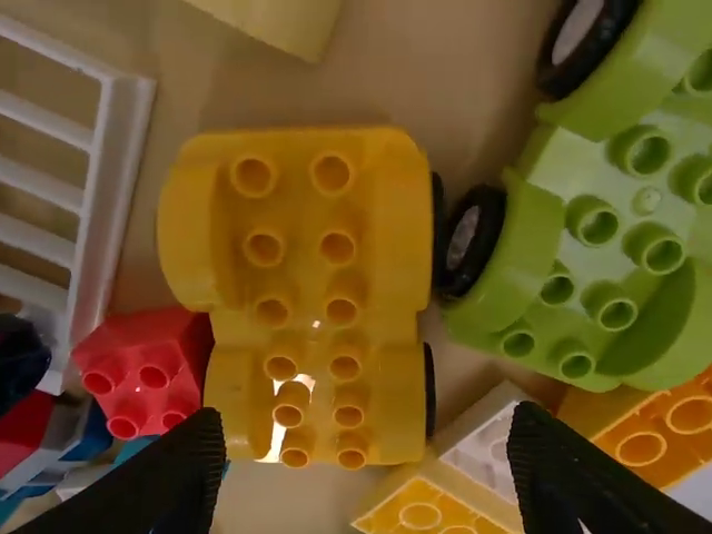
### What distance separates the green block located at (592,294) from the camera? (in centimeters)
9.9 centimetres, roughly.

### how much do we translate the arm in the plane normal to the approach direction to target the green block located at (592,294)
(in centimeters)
Slide 5.1 centimetres right and 2.4 centimetres up.

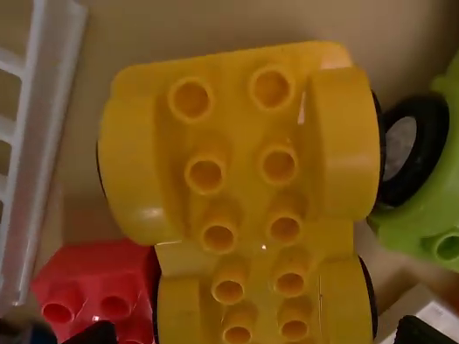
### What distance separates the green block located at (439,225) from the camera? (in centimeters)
7.8 centimetres, roughly.

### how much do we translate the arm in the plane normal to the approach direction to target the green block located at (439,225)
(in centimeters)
Slide 4.2 centimetres right and 3.6 centimetres up.

